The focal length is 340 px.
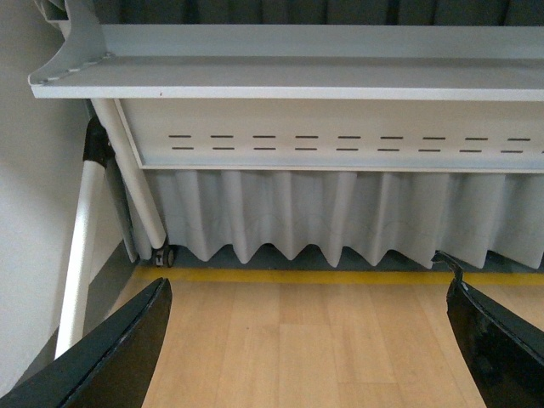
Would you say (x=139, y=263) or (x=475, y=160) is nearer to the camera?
(x=475, y=160)

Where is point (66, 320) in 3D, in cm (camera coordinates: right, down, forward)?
(-32.4, 17.7, 53.1)

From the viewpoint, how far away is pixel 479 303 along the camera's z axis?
8.4 centimetres

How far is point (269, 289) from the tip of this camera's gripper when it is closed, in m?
0.788

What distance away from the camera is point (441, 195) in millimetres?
806

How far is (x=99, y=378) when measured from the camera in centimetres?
6.6

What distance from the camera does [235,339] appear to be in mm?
748

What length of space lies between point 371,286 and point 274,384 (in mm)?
365

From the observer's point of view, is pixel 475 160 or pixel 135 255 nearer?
pixel 475 160

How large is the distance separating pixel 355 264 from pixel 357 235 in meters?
0.100

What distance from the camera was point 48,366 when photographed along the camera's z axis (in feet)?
0.217

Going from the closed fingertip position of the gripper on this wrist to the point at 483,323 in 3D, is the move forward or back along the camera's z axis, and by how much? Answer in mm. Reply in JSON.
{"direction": "back", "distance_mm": 20}

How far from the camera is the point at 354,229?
896mm

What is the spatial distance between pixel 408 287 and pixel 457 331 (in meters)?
0.854

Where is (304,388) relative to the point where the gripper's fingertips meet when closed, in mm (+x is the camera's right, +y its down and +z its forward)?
(55, 327, 553)

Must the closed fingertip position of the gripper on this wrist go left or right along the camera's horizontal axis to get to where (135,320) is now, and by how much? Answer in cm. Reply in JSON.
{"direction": "left", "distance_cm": 4.1}

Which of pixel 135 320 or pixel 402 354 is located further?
pixel 402 354

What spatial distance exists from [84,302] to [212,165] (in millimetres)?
368

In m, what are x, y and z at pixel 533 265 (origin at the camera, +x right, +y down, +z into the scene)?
(0.634, 0.138, 0.814)

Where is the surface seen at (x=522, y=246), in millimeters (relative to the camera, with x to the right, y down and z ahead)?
(624, 95, 837)

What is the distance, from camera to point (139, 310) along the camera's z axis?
0.081 meters

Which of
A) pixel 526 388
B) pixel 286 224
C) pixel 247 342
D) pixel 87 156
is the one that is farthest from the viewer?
pixel 286 224

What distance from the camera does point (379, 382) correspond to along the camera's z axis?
2.150 feet

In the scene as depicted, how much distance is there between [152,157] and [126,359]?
0.725m

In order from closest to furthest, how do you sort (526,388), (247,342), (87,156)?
1. (526,388)
2. (87,156)
3. (247,342)

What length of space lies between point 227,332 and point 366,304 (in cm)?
34.2

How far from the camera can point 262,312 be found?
2.648 feet
